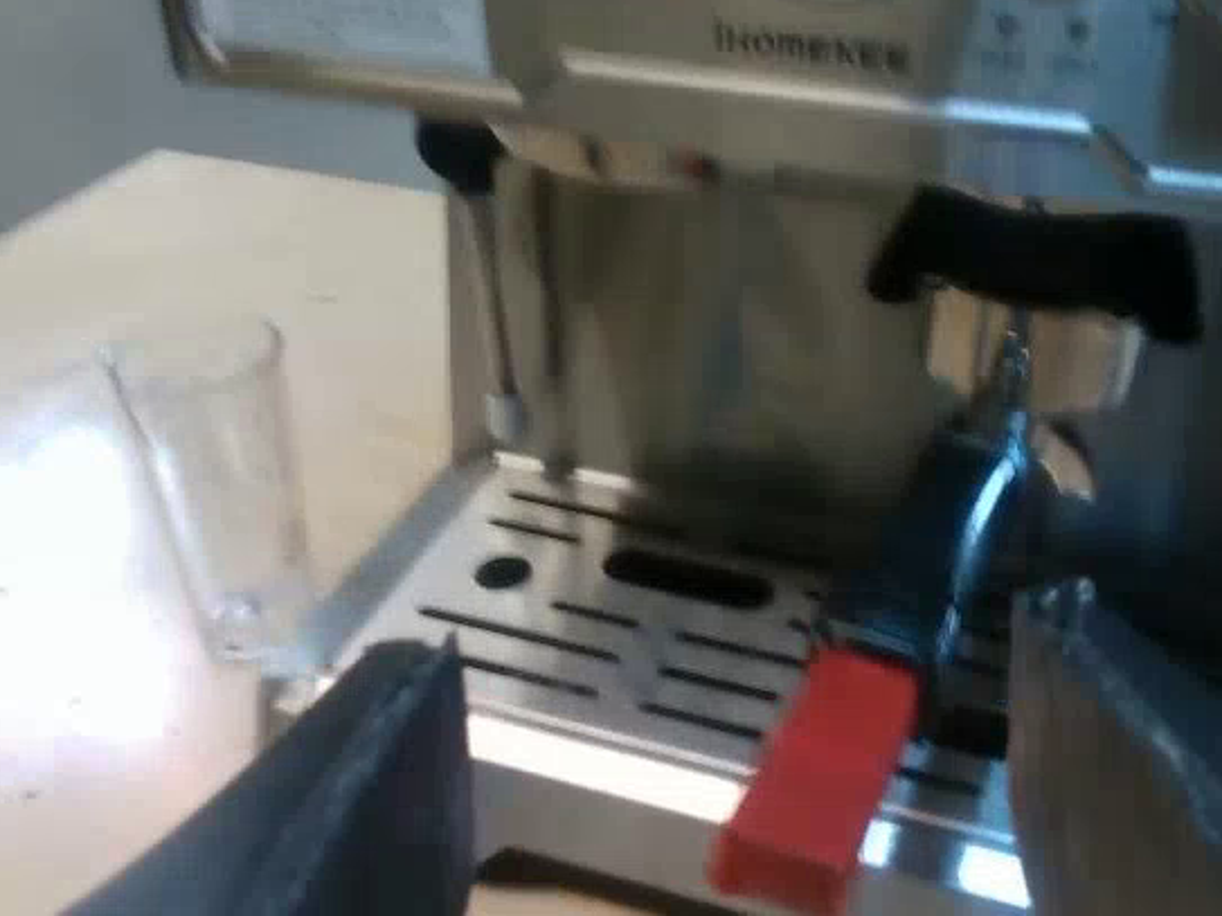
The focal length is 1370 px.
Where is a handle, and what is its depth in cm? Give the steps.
Position in the image: (1119, 264)
Edges: (887, 240), (1196, 284)
Apparent span = √((1196 − 887)² + (284 − 240)²) = 312 px
Real span ≈ 7.2 cm
Depth = focal length × real span / apparent span = 1370 × 7.2 / 312 = 31.6 cm
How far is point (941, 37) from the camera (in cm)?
25.7
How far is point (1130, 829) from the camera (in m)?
0.097
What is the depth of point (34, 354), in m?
0.664
